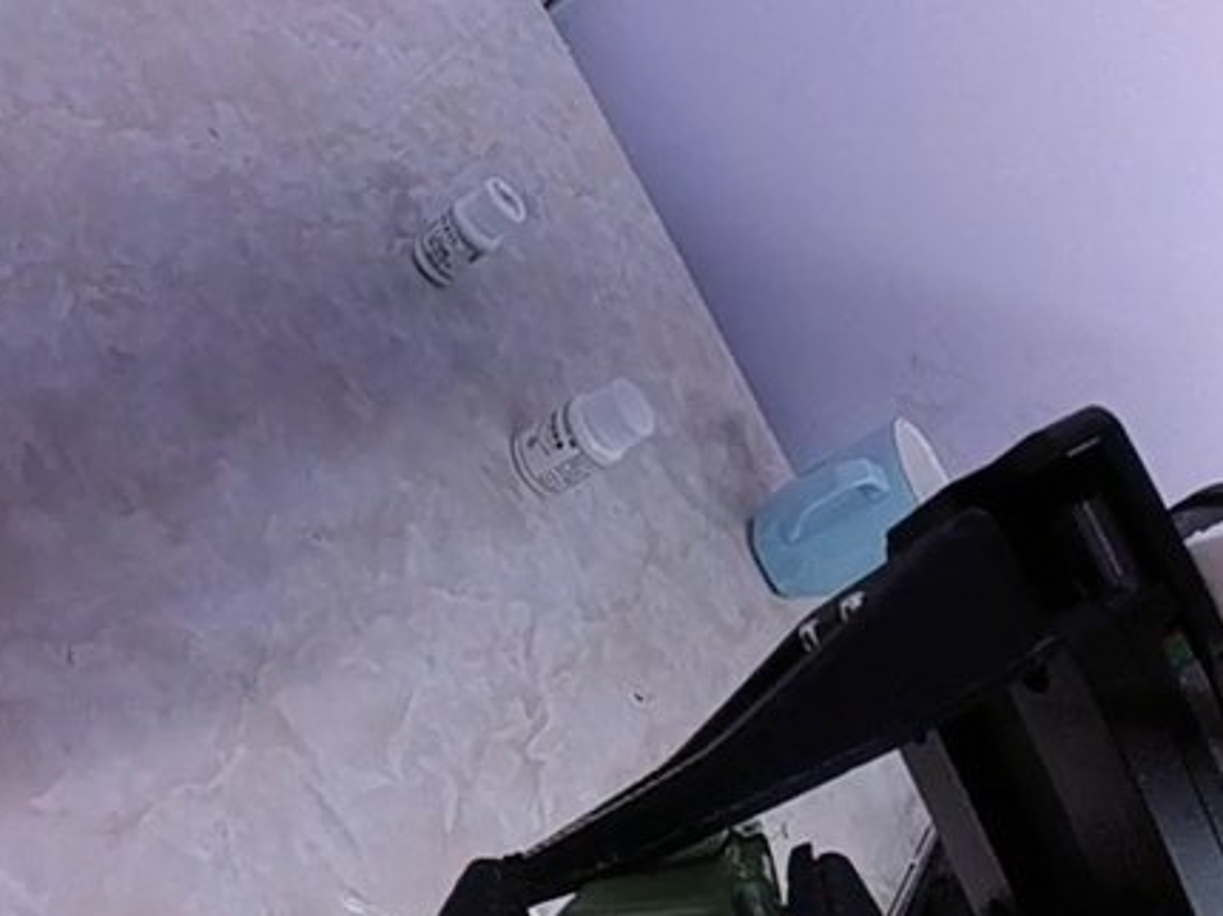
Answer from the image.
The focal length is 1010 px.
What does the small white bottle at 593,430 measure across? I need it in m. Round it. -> approx. 0.03 meters
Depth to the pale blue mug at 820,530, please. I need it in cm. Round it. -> approx. 57 centimeters
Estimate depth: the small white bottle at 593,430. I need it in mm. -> approx. 436 millimeters
